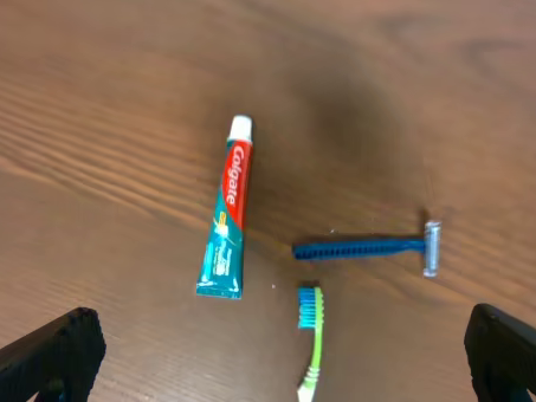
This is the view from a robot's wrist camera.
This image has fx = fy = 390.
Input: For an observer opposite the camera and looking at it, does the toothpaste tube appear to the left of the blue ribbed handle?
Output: No
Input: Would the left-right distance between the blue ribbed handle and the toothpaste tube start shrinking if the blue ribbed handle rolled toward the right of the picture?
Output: No
